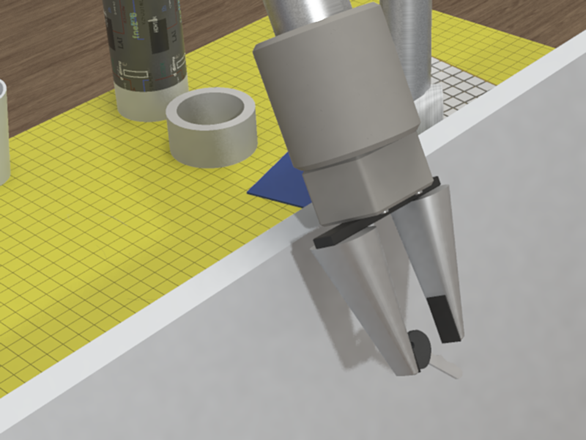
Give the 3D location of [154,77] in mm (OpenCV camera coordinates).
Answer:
(-161, -165, 1372)

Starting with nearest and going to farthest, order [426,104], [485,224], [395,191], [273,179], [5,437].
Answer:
[5,437] < [395,191] < [485,224] < [426,104] < [273,179]

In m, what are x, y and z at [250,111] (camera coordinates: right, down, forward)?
(-0.047, -0.121, 1.315)

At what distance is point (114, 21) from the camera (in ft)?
4.404

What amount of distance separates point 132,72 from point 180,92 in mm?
65

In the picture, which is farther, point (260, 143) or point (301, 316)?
point (260, 143)

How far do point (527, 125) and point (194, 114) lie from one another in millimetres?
600

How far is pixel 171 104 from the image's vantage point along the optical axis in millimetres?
1336

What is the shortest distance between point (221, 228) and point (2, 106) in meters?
0.270

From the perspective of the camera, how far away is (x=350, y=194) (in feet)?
2.078

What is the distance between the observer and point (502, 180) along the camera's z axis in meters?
0.836

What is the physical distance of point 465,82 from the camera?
141.6 centimetres

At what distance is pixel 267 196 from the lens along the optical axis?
4.110 feet

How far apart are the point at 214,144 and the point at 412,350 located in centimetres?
68.0

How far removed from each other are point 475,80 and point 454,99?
5.5cm

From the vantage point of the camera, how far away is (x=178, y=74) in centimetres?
139.0

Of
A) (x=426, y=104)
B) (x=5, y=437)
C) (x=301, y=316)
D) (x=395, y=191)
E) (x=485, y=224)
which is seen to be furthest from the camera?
(x=426, y=104)

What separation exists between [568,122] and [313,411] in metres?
0.300

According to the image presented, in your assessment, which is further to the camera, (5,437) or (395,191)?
(395,191)

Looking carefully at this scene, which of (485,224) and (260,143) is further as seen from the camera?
(260,143)

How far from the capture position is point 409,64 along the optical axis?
1.018 m

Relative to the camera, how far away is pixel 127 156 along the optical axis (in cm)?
133.9

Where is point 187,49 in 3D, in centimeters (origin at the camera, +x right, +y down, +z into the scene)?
(-30.0, -48.6, 338.2)
